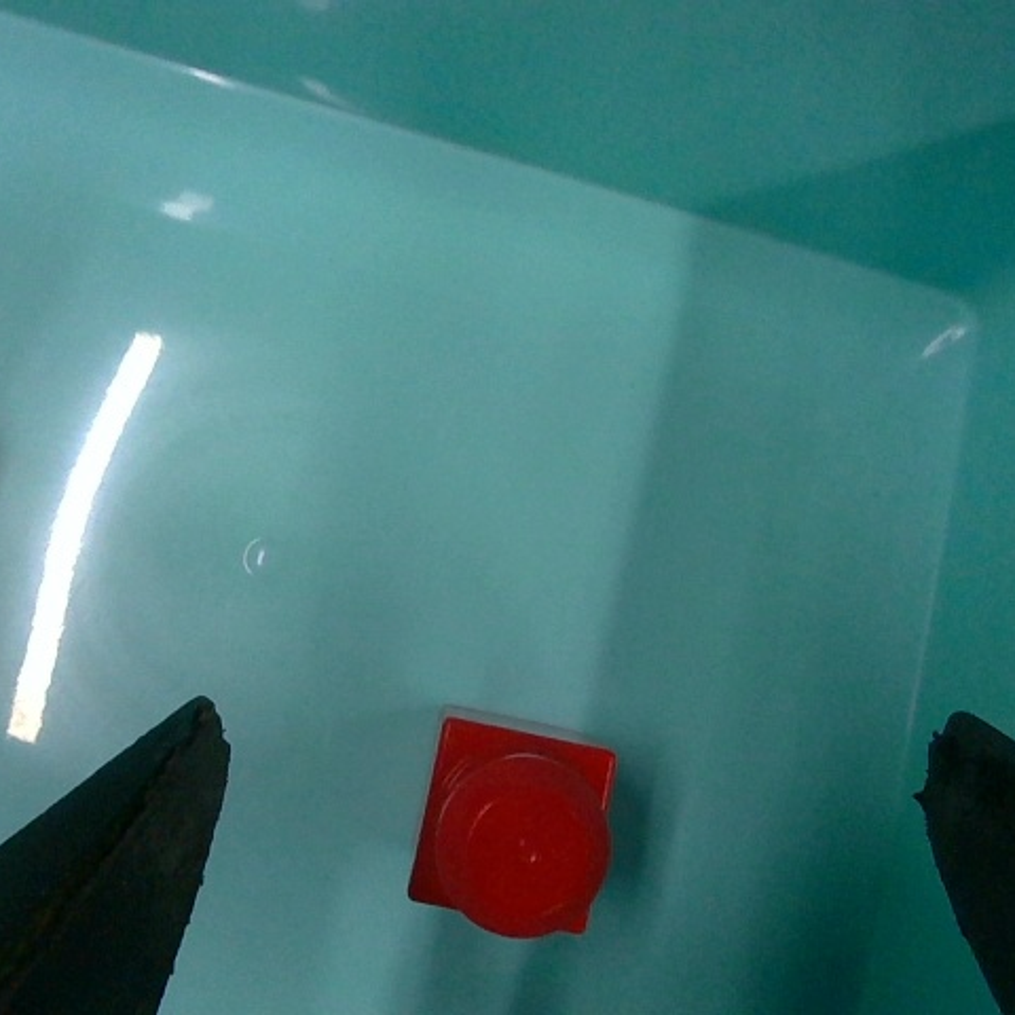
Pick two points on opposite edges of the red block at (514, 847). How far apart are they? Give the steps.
True span ≈ 3.4 cm
Endpoints: (497, 932), (539, 731)
Span in pixels = √((539 − 497)² + (932 − 731)²) = 205 px
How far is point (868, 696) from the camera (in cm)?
19.1
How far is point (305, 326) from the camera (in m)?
0.197
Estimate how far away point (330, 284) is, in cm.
19.8
